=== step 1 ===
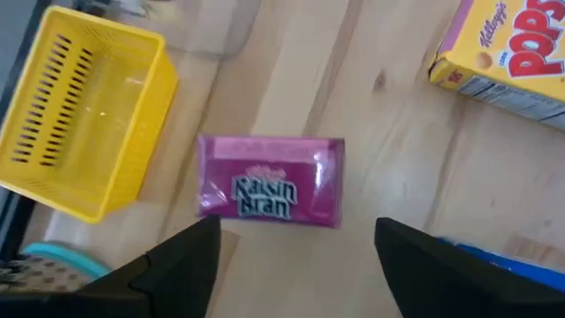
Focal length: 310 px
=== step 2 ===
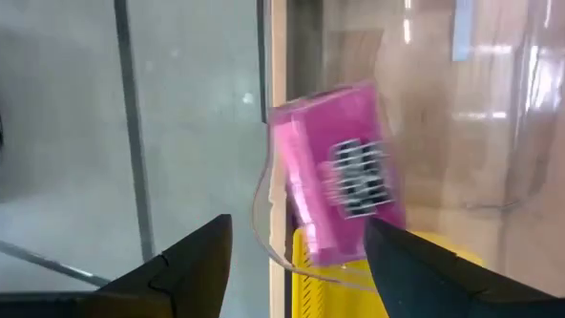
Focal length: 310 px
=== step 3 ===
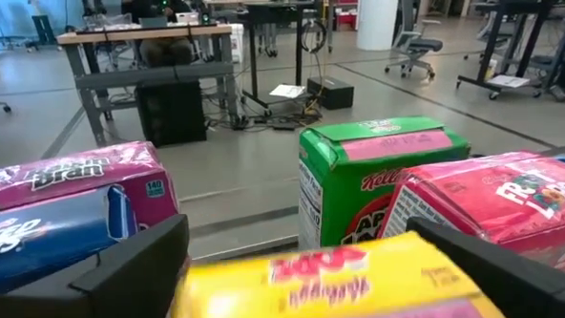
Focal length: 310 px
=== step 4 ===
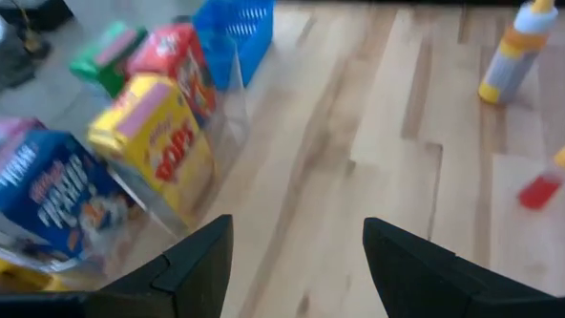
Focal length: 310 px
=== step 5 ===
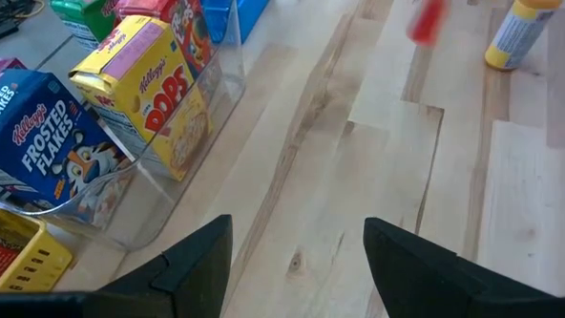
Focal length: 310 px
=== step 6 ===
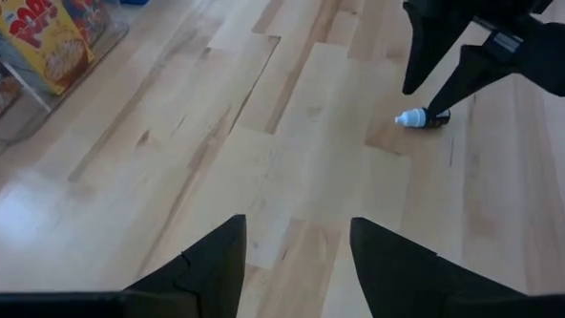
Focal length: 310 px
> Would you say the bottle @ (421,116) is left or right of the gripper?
right
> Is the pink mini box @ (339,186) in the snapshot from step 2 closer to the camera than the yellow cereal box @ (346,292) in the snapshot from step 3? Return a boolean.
false
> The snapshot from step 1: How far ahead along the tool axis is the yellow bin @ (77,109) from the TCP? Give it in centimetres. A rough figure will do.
approximately 20 cm
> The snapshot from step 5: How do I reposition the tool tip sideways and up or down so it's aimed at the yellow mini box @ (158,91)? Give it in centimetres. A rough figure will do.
10 cm to the left and 3 cm up
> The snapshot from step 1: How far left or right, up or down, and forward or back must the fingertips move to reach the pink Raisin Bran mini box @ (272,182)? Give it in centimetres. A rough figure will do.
1 cm to the left, 0 cm up and 4 cm forward
